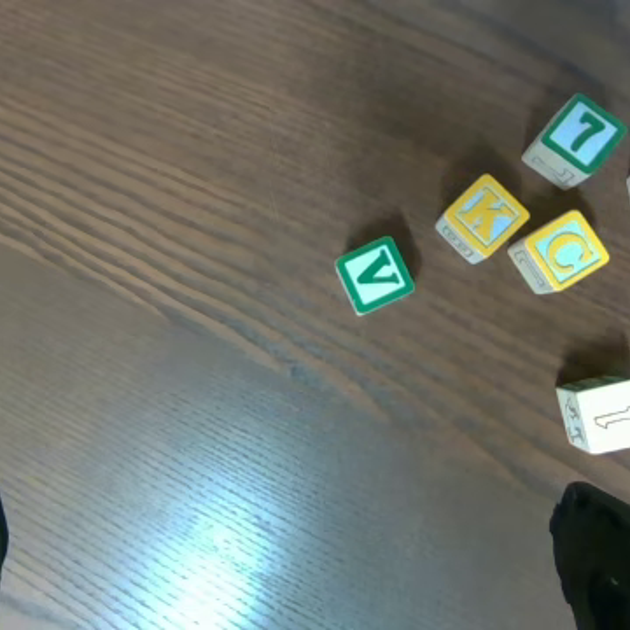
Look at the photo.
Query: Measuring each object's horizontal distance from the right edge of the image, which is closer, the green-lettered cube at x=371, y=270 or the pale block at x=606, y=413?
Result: The pale block.
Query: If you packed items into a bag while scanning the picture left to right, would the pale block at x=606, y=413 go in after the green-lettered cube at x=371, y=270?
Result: Yes.
